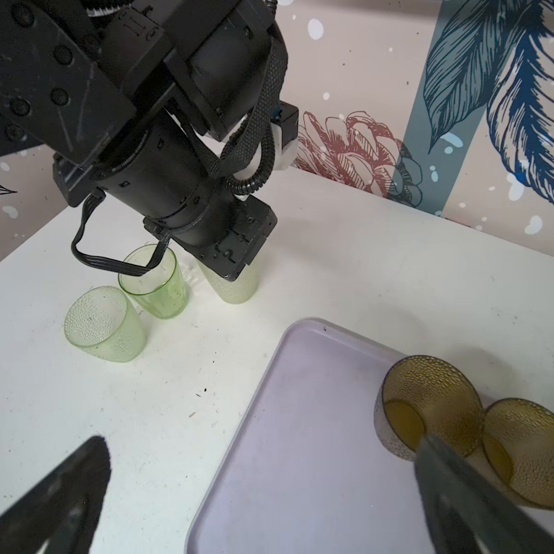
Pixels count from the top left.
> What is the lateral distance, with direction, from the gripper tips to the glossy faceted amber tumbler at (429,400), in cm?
Right by 16.5 cm
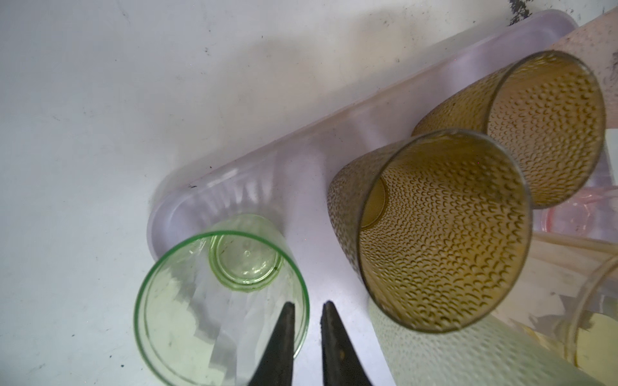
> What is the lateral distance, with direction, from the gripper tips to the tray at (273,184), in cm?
Left by 2.5 cm
